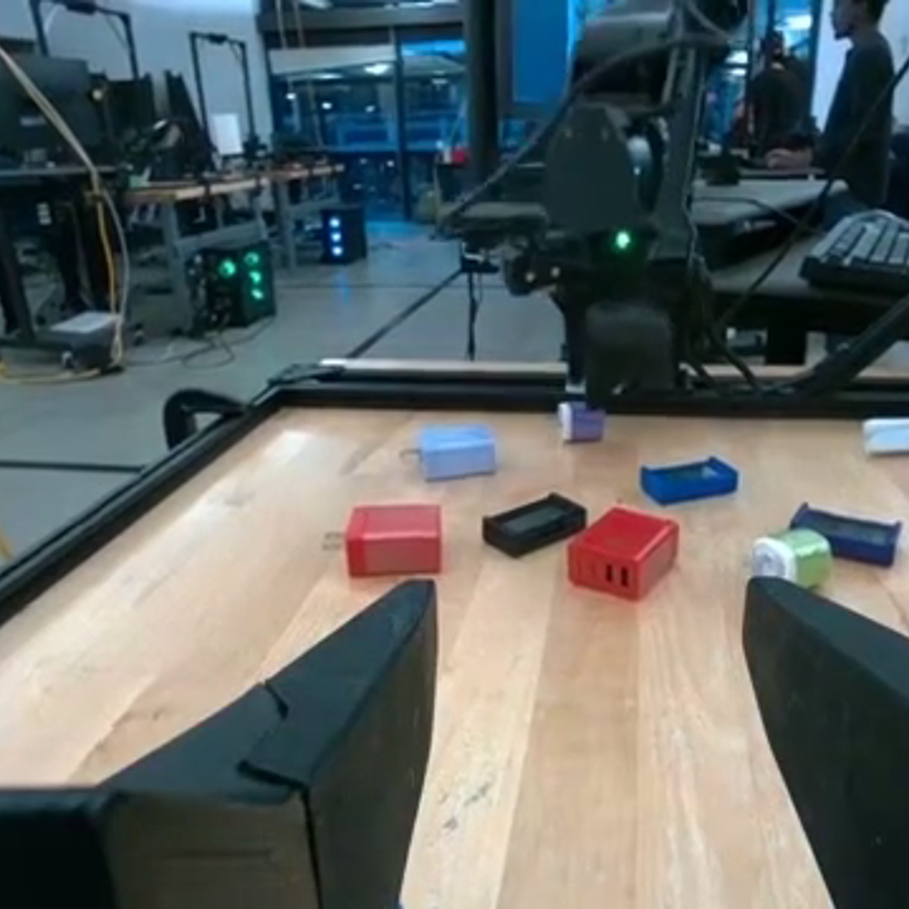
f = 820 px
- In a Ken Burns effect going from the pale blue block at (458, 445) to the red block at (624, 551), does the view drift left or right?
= right
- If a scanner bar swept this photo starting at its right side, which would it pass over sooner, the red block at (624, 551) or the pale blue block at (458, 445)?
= the red block
